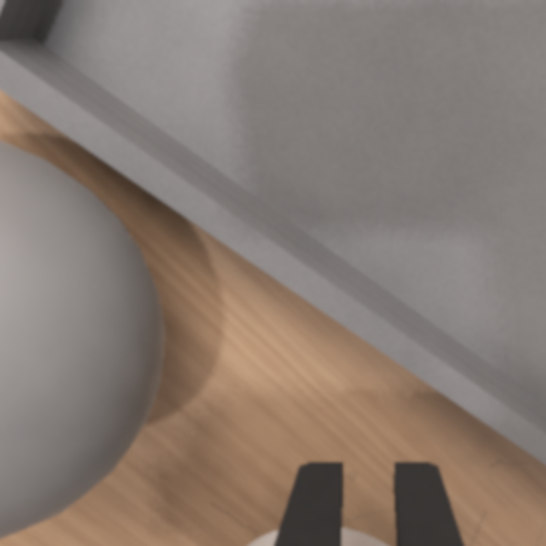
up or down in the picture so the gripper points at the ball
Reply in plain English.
Should be up.
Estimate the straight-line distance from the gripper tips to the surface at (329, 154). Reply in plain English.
approx 4.9 cm
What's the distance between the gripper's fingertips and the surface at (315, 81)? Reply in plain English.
Approximately 5.8 cm.
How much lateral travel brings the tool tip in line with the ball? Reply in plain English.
3.9 cm left to line up with the ball.
